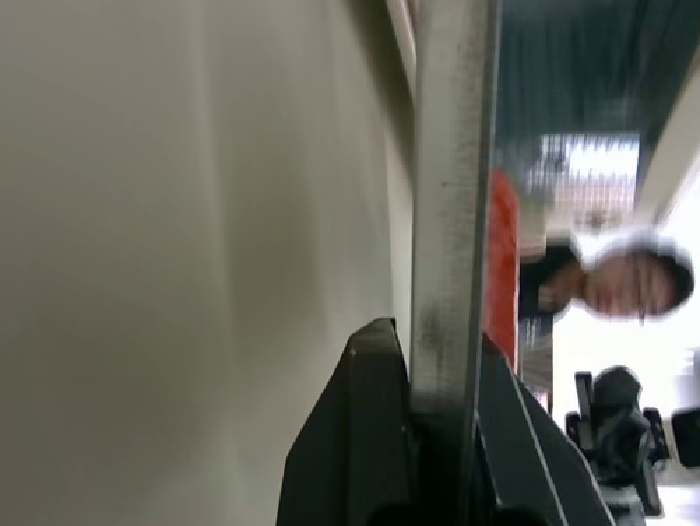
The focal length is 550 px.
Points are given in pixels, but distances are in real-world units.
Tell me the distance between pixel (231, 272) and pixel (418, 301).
8.3cm
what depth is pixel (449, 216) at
About 5.9cm.
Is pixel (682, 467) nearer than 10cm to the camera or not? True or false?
false
